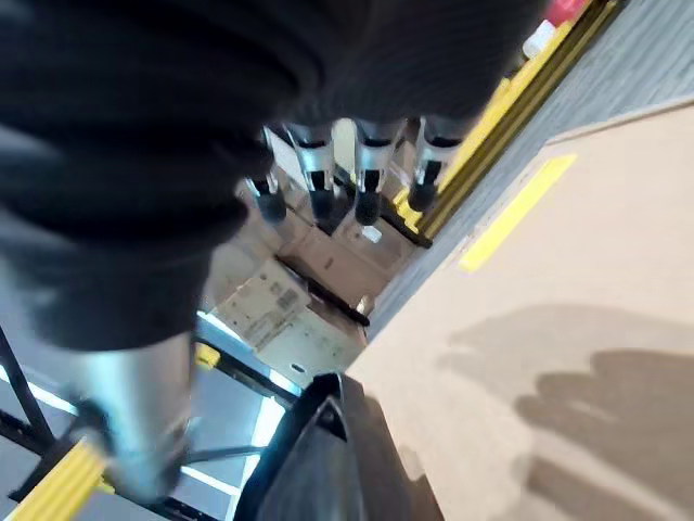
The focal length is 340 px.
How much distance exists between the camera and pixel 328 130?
0.402ft

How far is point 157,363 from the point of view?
0.266 feet

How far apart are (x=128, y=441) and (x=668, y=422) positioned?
16.7cm

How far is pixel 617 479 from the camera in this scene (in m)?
0.110

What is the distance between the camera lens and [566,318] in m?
0.169

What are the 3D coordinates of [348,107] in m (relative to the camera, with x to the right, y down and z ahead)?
(0.004, -0.039, 0.080)

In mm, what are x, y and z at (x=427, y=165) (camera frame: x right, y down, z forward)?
(37, -42, 128)

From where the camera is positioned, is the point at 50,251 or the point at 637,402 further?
the point at 637,402

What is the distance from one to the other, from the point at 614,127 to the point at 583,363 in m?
0.200

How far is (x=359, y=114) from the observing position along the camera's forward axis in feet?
0.273

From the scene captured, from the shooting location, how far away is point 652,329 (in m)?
0.133

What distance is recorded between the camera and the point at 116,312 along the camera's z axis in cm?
6.4

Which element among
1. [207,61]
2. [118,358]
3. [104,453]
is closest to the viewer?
[207,61]

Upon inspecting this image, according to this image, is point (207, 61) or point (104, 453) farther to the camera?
point (104, 453)

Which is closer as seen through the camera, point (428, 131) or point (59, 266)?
point (59, 266)

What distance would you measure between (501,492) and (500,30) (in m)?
0.156

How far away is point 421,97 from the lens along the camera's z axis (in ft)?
0.263

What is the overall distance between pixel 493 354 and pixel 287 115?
179mm

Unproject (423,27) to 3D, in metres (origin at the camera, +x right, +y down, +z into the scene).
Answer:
(0.017, -0.045, 0.062)

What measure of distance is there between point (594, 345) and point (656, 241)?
59 millimetres

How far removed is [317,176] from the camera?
0.163 meters

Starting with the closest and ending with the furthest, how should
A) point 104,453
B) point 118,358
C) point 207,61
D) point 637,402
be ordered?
point 207,61 < point 118,358 < point 104,453 < point 637,402
